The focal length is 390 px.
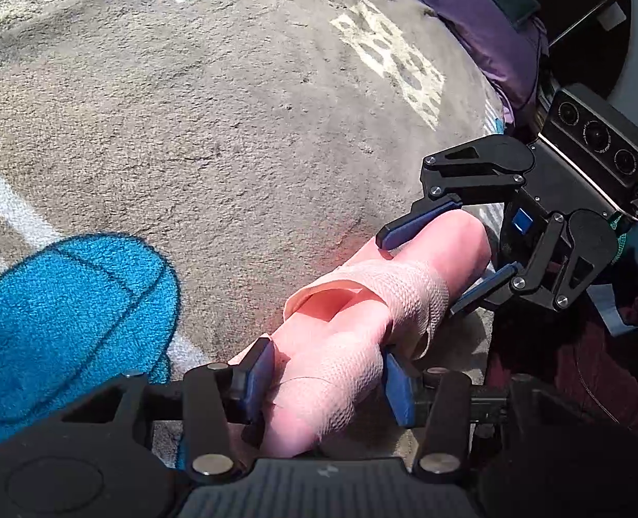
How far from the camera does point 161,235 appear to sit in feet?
0.504

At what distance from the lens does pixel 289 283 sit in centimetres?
18.5

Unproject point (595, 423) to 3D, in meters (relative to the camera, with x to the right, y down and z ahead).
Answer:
(0.058, 0.035, 0.061)

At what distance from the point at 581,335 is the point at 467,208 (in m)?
0.232

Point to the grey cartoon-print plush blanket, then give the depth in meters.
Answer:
[175,120], 0.176 meters

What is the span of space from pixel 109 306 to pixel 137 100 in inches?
4.07

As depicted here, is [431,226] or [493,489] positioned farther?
[431,226]

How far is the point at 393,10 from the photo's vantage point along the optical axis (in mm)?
409

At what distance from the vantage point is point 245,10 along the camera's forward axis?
241 millimetres

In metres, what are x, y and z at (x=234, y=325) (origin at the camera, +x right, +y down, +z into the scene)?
(-0.036, 0.028, 0.161)

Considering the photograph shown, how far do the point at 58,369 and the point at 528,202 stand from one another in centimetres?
26.9

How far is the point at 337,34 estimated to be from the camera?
0.976ft

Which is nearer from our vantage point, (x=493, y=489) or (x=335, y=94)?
(x=493, y=489)

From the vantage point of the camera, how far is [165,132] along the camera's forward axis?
0.171 meters

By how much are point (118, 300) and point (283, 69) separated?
186 millimetres

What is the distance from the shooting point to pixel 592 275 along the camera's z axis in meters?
0.187

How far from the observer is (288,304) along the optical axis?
170 millimetres

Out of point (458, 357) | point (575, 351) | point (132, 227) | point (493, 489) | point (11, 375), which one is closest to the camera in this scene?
point (493, 489)
